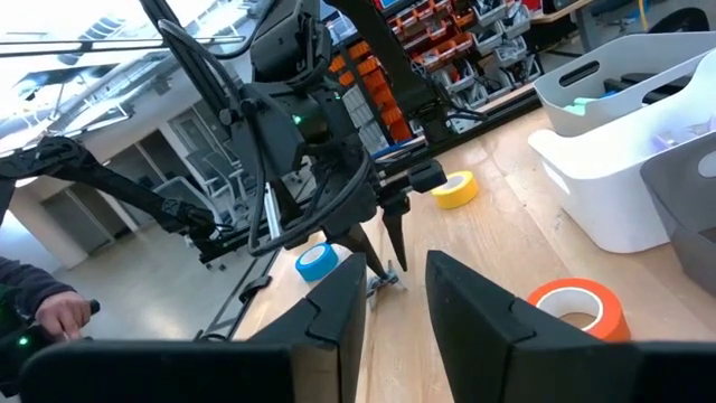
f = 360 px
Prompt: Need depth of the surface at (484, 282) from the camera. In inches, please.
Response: Measured from the camera, the surface at (484, 282) is 3.2 inches away.

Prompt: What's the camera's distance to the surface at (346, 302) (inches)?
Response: From where the picture was taken, the surface at (346, 302) is about 2.8 inches away.

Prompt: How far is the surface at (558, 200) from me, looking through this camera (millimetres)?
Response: The surface at (558, 200) sits 384 millimetres from the camera.

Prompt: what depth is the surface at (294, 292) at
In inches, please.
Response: The camera sees the surface at (294, 292) at a depth of 20.6 inches.

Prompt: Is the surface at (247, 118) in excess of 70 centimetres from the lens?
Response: no

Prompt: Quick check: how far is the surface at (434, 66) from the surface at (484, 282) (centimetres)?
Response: Measured in 3D, the distance from the surface at (434, 66) to the surface at (484, 282) is 232.9 centimetres.

